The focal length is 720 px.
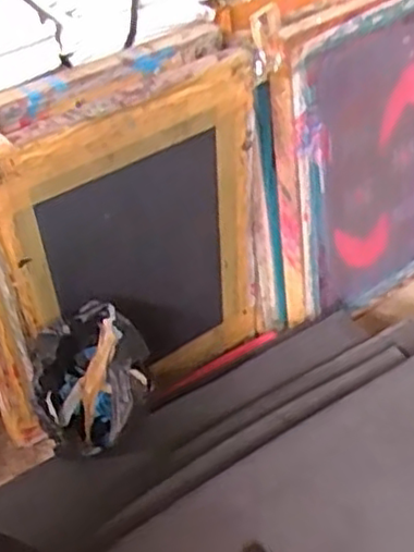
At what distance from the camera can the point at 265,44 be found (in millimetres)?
878

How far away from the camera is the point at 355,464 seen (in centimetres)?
77.5

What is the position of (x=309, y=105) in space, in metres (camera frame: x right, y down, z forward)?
(0.127, -0.212, 0.933)

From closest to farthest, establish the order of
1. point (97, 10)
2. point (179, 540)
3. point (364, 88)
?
point (179, 540) < point (97, 10) < point (364, 88)

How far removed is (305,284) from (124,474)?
1.320ft

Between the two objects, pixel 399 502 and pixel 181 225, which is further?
pixel 181 225

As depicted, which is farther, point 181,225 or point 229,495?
point 181,225

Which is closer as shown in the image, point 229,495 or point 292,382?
point 229,495

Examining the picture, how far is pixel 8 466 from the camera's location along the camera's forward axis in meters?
0.93

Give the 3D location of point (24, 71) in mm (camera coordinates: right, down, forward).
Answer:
(-192, -214, 756)

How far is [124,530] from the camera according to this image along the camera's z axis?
0.70m

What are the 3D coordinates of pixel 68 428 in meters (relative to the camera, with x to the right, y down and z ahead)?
(-0.148, 0.162, 0.749)

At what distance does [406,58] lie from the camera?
101.6 cm

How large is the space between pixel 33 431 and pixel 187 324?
0.839 feet

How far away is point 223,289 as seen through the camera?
102.1 cm

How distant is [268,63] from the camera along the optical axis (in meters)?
0.84

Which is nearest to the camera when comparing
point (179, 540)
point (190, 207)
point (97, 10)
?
point (179, 540)

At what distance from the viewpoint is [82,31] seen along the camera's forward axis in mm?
777

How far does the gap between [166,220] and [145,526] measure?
370 mm

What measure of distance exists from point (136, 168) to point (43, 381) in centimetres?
25.8

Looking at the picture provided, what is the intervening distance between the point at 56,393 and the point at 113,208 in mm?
225

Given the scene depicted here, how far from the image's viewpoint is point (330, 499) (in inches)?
29.30

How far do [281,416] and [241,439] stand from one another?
0.205ft
